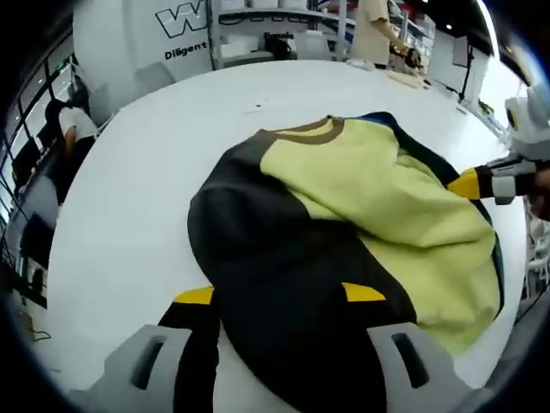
The distance separating the spot at pixel column 210, row 65 and the black sleeve located at column 284, row 275 is roughly 2511mm.
distance from the spot at pixel column 358, row 113 to the spot at pixel column 266, row 209 is roughly 288mm
Taking depth into account, the spot at pixel column 185, row 172 and the spot at pixel column 340, row 177 are 174mm apart.
